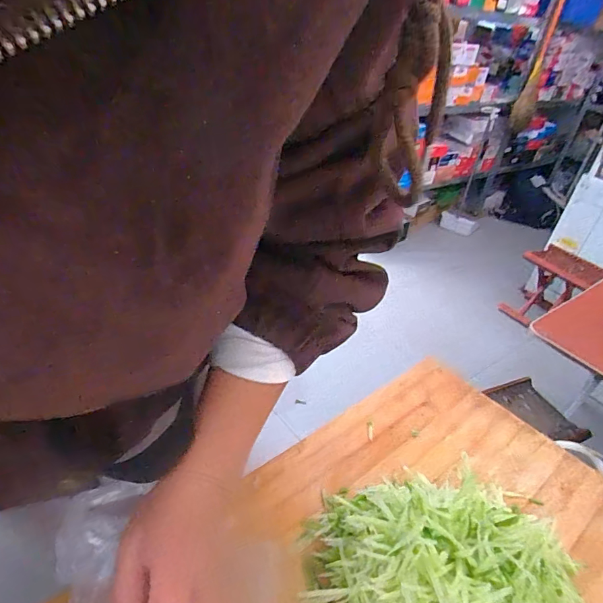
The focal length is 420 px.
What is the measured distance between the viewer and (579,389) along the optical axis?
56.00 inches

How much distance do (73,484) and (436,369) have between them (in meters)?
0.346

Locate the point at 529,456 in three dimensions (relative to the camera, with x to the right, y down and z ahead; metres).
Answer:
(0.214, 0.147, 0.362)

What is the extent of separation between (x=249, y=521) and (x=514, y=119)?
2.782 meters

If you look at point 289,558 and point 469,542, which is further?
point 289,558

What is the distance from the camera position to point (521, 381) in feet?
3.783

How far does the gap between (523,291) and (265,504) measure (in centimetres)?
212.7

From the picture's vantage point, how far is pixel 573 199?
6.049 feet

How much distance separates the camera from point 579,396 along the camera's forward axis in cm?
141.3

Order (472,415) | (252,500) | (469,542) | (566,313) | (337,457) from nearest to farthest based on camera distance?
1. (469,542)
2. (252,500)
3. (337,457)
4. (472,415)
5. (566,313)

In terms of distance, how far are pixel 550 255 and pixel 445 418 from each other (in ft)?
5.868

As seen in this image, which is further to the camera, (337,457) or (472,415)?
(472,415)

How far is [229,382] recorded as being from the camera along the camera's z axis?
278 mm

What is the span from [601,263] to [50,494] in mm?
1994

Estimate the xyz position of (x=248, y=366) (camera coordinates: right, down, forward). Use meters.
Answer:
(-0.035, 0.046, 0.280)

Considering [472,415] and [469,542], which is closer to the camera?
[469,542]

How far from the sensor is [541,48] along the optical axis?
7.837ft

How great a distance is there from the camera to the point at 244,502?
308mm

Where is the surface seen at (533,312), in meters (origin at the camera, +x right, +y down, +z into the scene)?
(1.084, 0.067, 1.914)

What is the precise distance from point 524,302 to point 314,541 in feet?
6.753

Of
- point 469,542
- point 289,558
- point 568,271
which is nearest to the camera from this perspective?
point 469,542

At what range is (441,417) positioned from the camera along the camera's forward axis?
15.33 inches

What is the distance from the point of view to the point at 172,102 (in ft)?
0.449
